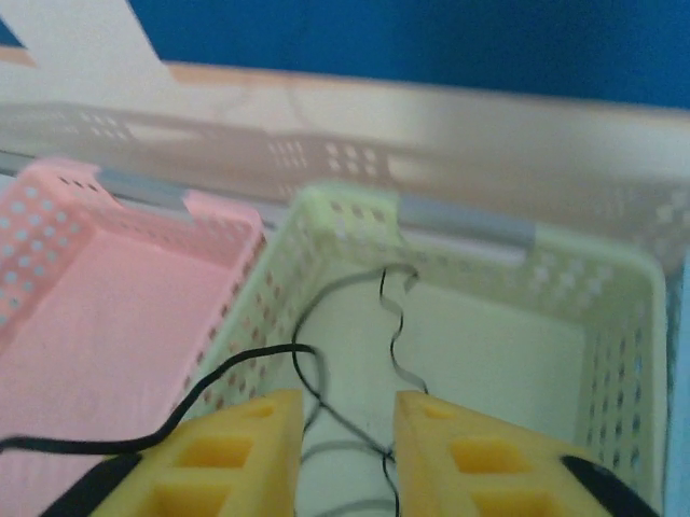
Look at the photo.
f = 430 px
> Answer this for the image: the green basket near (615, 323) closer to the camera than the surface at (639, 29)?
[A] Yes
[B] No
[B] No
